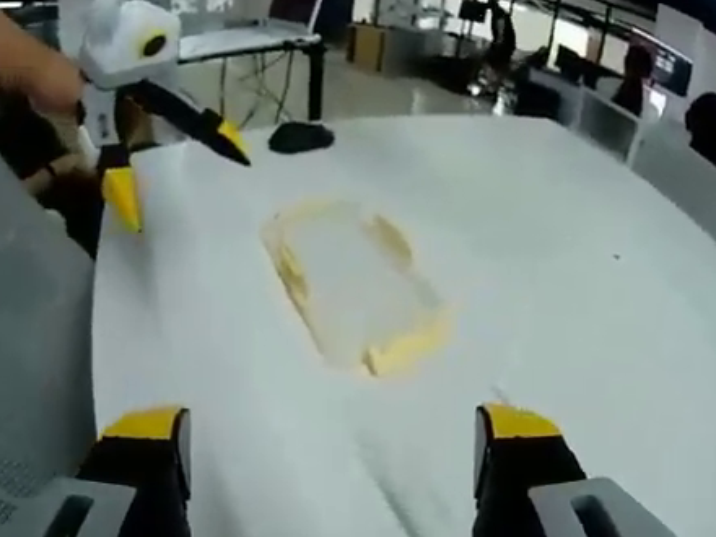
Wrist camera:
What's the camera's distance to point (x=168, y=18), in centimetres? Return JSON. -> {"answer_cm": 18.1}
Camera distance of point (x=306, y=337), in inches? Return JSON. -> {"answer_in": 9.9}
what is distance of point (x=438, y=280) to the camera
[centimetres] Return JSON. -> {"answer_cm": 31.5}
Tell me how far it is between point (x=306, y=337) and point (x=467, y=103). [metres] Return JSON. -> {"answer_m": 4.441}
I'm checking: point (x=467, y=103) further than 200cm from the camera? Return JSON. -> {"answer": true}
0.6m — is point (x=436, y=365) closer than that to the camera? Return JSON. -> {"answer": true}
